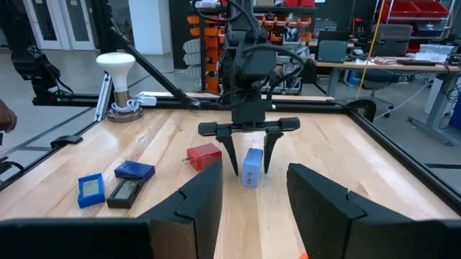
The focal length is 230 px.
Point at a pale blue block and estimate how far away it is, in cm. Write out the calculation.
Position in the image: (253, 158)
Opposite edges: (242, 166), (260, 168)
Apparent size = √((260 − 242)² + (168 − 166)²) = 18 px
Actual size ≈ 3.0 cm
Distance = focal length × actual size ÷ apparent size = 230 × 3.0 ÷ 18 = 38.3 cm
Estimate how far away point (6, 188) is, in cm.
38.2
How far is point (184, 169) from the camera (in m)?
0.443
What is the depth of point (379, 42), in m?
2.855
